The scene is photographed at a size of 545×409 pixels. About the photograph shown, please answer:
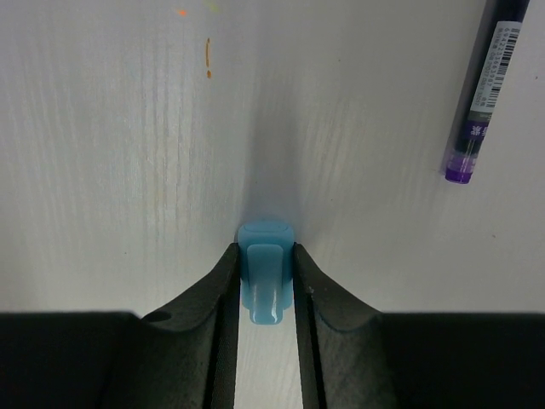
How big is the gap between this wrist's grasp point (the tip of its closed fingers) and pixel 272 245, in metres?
0.014

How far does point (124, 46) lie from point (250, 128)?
0.176 feet

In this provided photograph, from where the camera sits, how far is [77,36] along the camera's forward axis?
117 millimetres

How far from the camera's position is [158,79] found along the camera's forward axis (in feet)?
0.405

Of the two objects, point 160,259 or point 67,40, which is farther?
point 160,259

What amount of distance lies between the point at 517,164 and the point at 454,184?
27 mm

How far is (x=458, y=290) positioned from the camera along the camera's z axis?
0.166 m

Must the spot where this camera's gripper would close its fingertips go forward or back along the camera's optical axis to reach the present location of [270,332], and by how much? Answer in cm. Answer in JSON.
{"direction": "forward", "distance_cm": 2.4}

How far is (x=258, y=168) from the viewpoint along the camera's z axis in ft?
0.452

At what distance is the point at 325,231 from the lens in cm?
15.0

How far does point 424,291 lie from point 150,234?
13.5cm

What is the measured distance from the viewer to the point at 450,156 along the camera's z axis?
0.451 feet

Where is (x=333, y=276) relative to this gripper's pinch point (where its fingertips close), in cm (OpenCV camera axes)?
(3.2, 1.3, 1.1)

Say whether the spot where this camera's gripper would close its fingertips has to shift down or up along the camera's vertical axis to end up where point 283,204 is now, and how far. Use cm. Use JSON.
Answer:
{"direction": "up", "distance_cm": 2.1}

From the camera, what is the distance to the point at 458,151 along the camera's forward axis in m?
0.132

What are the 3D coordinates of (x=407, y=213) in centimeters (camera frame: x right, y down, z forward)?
(6.1, 0.4, 14.8)

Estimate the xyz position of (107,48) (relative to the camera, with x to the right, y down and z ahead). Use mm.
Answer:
(-59, -57, 119)

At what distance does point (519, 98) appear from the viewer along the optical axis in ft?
0.426

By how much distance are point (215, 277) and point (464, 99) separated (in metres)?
0.116

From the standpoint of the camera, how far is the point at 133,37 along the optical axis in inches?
4.63

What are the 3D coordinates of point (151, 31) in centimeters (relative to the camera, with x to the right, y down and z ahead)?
(-4.3, -6.2, 11.7)

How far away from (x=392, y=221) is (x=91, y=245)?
5.36 inches

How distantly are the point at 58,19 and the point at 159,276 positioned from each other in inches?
4.30

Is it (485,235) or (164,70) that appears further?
(485,235)
